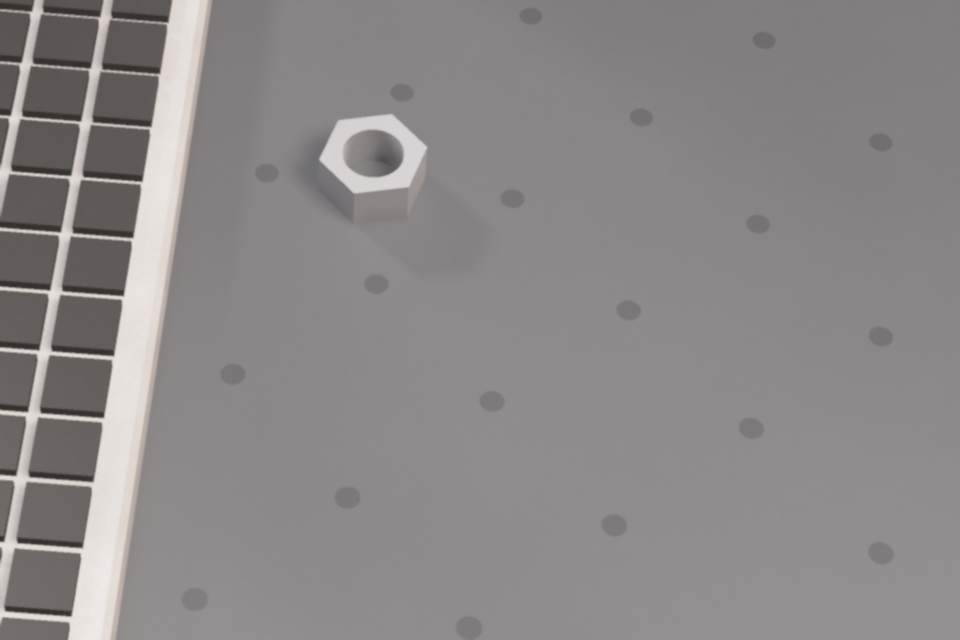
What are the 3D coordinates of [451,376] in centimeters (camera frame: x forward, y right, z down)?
(71.9, -0.7, 1.5)

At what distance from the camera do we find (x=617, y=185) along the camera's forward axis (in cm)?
76.0

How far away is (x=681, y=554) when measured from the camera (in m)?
0.69

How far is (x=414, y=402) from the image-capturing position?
2.340ft

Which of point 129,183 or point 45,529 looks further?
point 129,183

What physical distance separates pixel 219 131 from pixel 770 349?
16.4cm

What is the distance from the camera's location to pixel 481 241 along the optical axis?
745 millimetres

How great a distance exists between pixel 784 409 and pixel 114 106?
0.20 m

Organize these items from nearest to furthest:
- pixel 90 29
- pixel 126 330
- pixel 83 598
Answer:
pixel 83 598, pixel 126 330, pixel 90 29

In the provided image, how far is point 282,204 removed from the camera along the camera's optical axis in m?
0.75

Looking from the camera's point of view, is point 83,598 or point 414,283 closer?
point 83,598

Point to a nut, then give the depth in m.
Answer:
[378,147], 0.755 m

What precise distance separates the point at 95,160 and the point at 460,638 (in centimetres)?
16.6

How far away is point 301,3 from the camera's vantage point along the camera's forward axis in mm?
792

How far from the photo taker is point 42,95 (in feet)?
2.44

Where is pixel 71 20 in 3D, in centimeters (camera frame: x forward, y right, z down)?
(76.0, -11.3, -8.3)

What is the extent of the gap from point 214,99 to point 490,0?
0.288 feet

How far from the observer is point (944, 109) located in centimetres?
78.3
